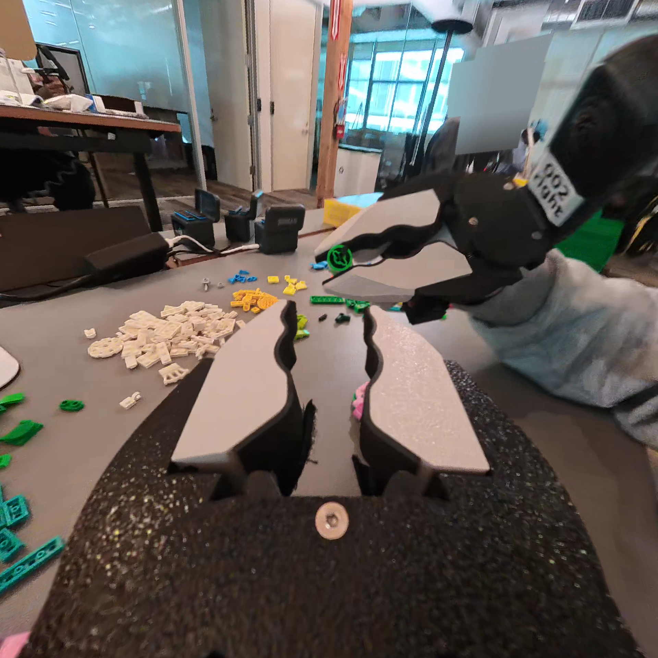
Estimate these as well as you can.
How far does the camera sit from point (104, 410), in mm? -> It's 217 mm away.
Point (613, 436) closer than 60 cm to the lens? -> yep
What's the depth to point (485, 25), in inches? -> Around 180.1 in.
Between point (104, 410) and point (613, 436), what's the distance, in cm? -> Around 44.4 cm.
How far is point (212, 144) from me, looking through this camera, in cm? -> 461.4 cm from the camera.
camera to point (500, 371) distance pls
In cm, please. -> Approximately 31.5 cm.
